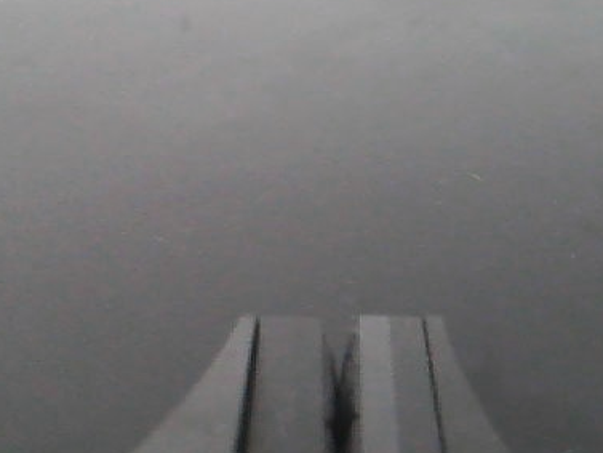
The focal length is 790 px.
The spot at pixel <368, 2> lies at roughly 55.4 centimetres from the camera.
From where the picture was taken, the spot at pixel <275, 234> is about 35.5 centimetres away.
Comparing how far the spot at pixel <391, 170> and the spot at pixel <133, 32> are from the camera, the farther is the spot at pixel <133, 32>.
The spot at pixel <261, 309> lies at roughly 36.7 centimetres from the camera.
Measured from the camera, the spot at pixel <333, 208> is 36.9 centimetres away.
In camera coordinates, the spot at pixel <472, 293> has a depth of 31.2 centimetres.
